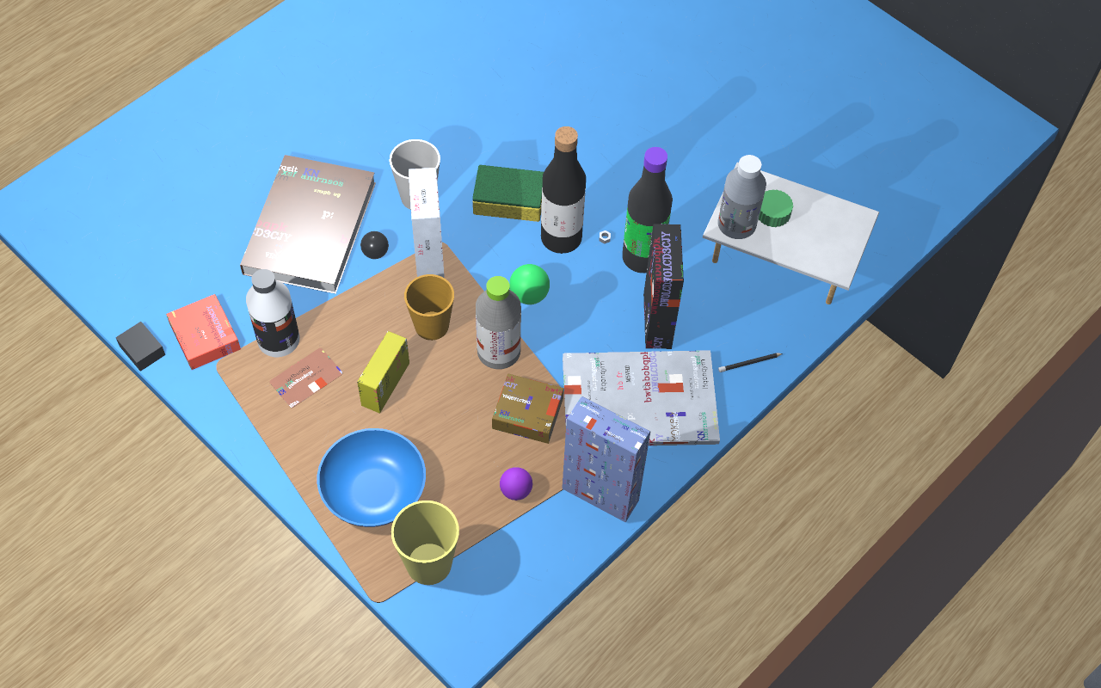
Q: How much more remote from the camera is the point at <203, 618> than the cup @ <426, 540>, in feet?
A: About 2.5 ft.
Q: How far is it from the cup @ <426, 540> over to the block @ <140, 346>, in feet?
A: About 1.6 ft.
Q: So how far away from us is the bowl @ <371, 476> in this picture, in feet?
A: About 6.4 ft.
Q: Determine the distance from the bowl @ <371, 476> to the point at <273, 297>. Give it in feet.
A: About 0.9 ft.
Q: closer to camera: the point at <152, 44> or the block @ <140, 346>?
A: The block @ <140, 346>.
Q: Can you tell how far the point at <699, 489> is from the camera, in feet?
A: About 9.2 ft.
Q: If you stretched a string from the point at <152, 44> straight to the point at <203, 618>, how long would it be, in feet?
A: About 4.5 ft.
